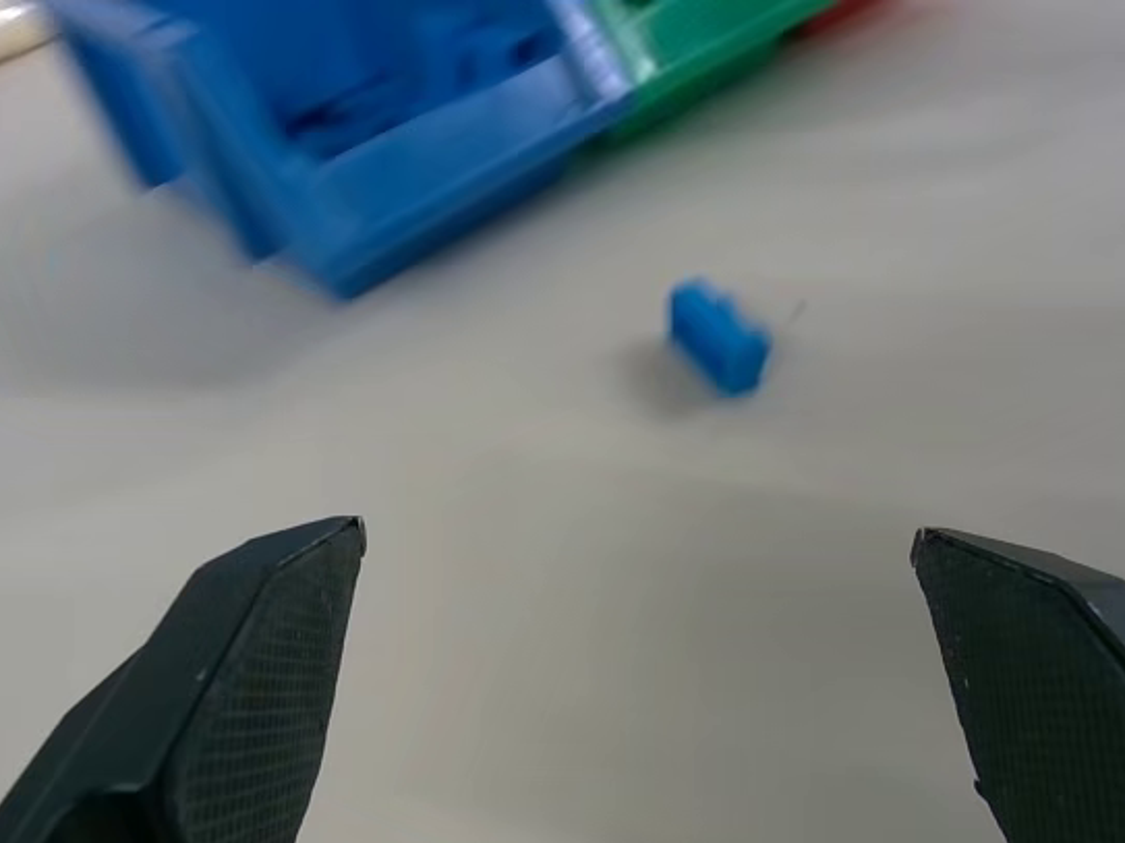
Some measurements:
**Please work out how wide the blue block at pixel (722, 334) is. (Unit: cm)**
about 1.9 cm

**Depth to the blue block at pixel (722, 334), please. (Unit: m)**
about 0.195 m

